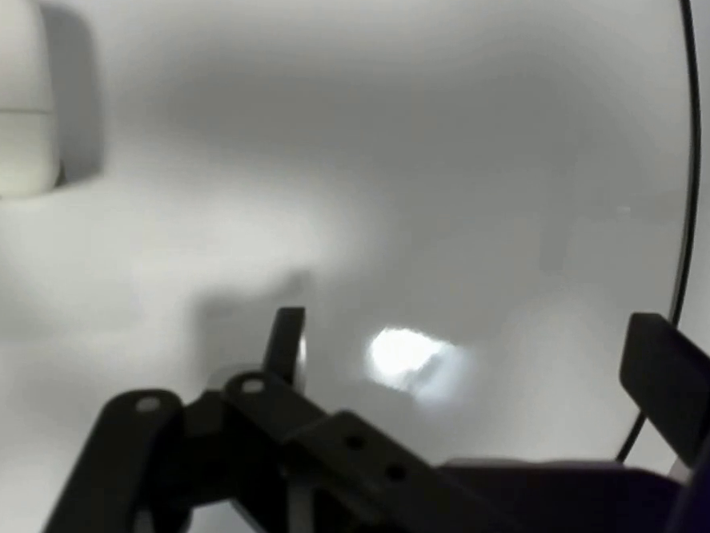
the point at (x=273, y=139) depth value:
18.8 cm
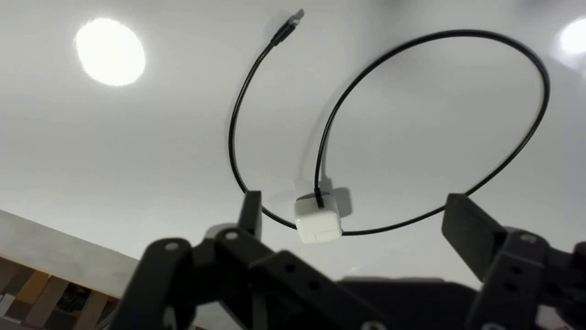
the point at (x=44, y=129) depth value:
29.2 cm
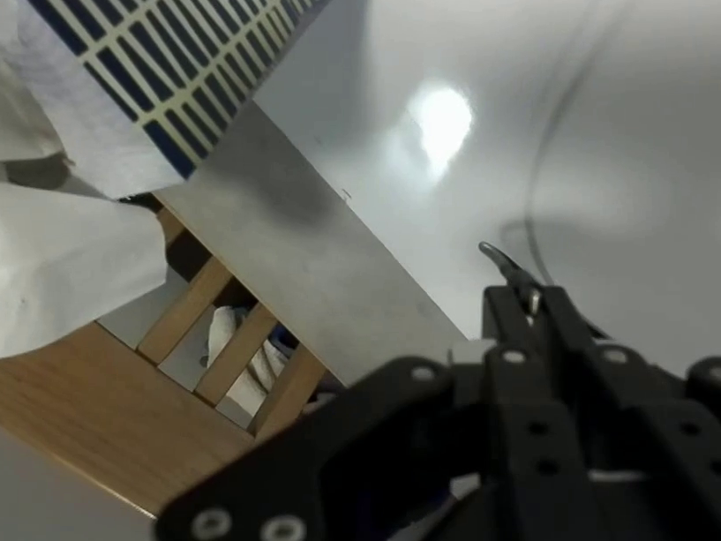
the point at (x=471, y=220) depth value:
33.6 cm
